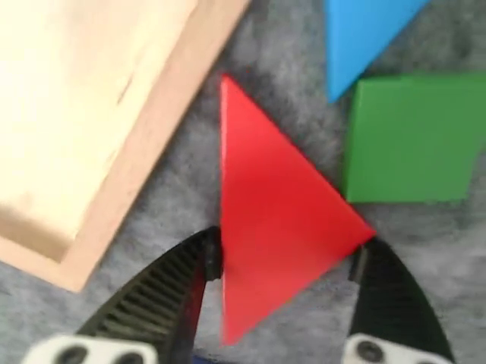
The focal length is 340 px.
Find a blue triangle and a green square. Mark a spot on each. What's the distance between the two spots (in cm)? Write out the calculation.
Blue triangle: at (364, 39), depth ≈ 8.1 cm
Green square: at (414, 136), depth ≈ 9.2 cm
Gap across the image ≈ 2.7 cm
Depth gap = 9.2 - 8.1 = 1.1 cm
Straight-line distance = √(gap across the image² + depth gap²) = √(2.7² + 1.1²) = 2.9 cm
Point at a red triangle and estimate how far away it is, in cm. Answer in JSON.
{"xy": [281, 213], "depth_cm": 10.4}
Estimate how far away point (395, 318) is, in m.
0.083
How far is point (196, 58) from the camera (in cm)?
8.3
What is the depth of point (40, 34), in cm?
8.8
